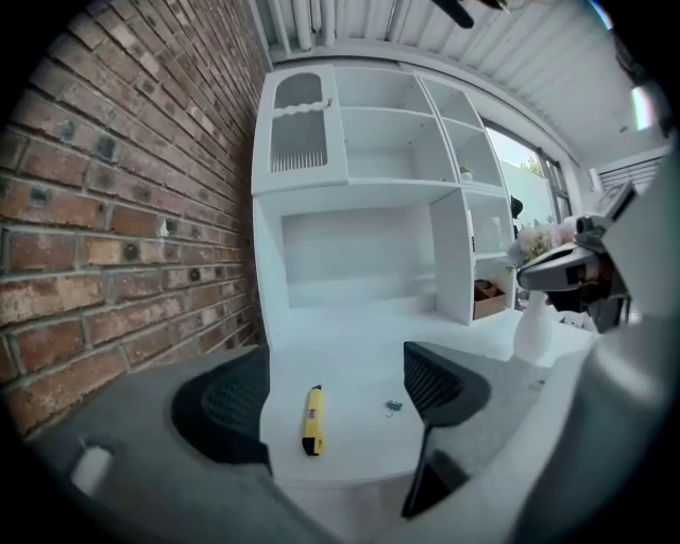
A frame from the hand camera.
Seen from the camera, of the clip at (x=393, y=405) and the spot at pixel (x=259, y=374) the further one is the clip at (x=393, y=405).
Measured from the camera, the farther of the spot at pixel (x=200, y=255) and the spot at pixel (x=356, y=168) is the spot at pixel (x=356, y=168).
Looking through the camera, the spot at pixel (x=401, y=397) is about 25.3 centimeters away.
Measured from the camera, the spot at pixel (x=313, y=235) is 76.3 centimeters away.
